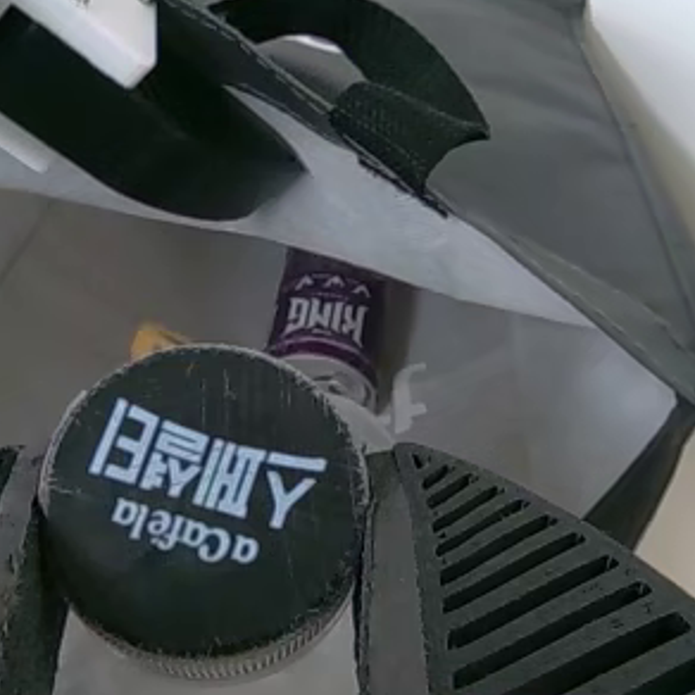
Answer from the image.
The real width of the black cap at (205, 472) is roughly 4 cm.
